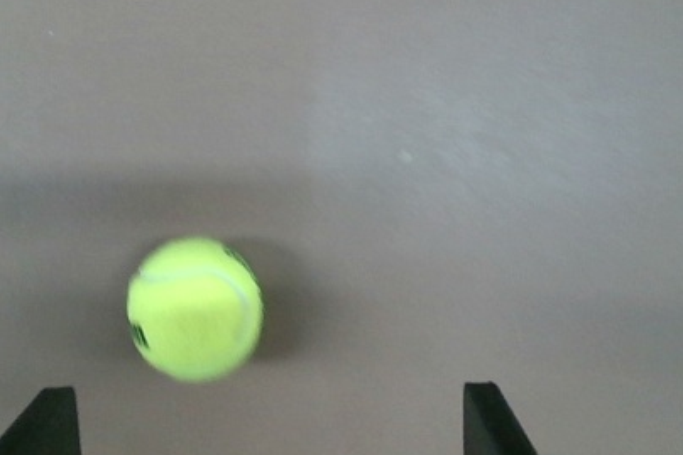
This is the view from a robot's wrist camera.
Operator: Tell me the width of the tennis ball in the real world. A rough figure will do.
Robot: 6cm
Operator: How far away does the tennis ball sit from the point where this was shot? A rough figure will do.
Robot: 30cm
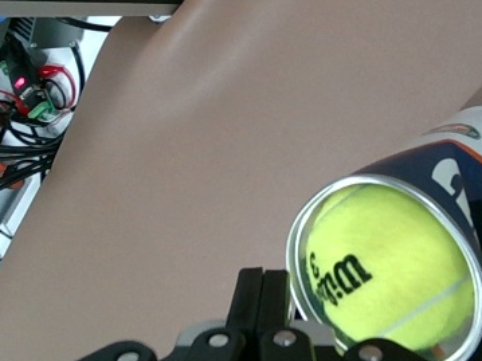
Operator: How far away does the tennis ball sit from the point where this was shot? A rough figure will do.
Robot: 18cm
